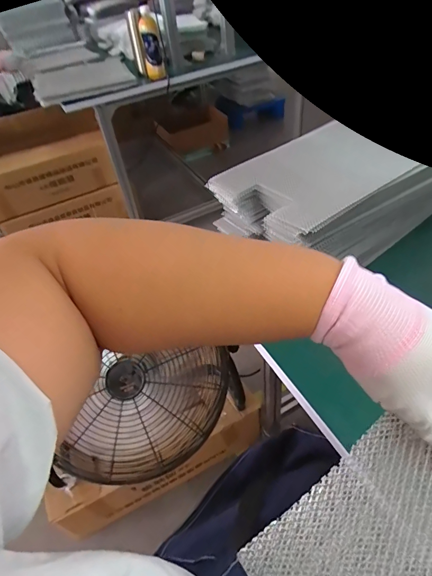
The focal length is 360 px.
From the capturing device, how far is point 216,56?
155.8 centimetres

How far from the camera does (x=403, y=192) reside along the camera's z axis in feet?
1.64

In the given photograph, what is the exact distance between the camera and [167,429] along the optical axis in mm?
785

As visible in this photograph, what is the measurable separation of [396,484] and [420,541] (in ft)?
0.11

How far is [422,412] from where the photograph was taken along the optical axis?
21.1cm

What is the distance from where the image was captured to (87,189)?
1585 millimetres

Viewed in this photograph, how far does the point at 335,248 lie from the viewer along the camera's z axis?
0.48 meters

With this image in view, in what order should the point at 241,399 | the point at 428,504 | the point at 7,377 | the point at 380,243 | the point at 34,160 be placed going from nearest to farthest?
1. the point at 7,377
2. the point at 428,504
3. the point at 380,243
4. the point at 241,399
5. the point at 34,160

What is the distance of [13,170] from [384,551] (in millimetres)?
1589

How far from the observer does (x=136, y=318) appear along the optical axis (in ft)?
0.75

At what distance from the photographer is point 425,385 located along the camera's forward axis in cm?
20.3

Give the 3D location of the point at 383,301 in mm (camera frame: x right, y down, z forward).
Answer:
(98, 8, 212)

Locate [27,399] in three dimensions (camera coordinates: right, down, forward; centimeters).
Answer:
(-8.3, 4.9, 15.9)

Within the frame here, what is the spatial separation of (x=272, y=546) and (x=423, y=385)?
0.540 feet

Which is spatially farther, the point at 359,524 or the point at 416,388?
the point at 359,524

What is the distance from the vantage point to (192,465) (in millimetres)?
1004

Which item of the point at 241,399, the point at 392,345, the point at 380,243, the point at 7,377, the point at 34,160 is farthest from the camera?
the point at 34,160

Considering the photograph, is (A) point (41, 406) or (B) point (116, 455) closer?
(A) point (41, 406)

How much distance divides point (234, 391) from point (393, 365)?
0.81 metres

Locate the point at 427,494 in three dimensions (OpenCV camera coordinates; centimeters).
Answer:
(13.6, 13.3, 23.4)

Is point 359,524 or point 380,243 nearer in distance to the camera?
point 359,524

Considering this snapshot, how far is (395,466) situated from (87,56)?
233.4cm

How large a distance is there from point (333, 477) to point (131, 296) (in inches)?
7.74
